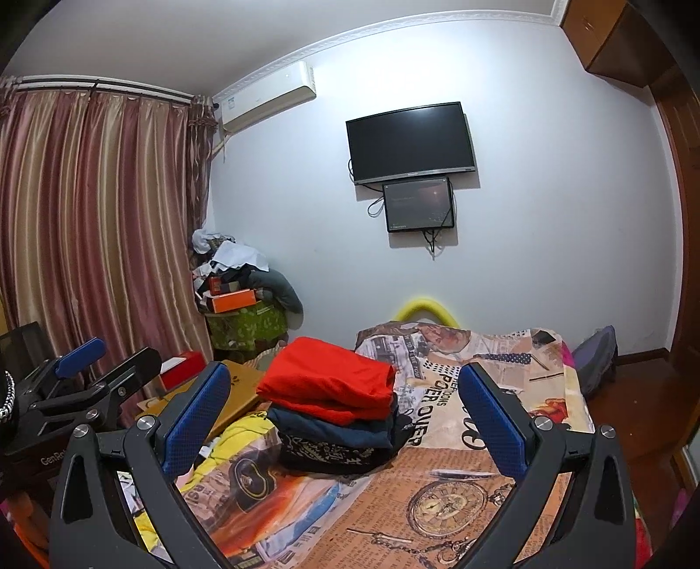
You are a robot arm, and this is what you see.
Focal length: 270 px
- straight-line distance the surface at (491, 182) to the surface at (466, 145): 0.25 m
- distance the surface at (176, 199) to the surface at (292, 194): 0.88 m
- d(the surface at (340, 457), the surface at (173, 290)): 1.64 m
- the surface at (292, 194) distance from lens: 1.76 m
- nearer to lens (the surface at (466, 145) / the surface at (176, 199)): The surface at (466, 145)
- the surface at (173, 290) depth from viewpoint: 1.58 m
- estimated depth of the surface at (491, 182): 1.26 m
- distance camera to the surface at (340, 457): 0.46 m
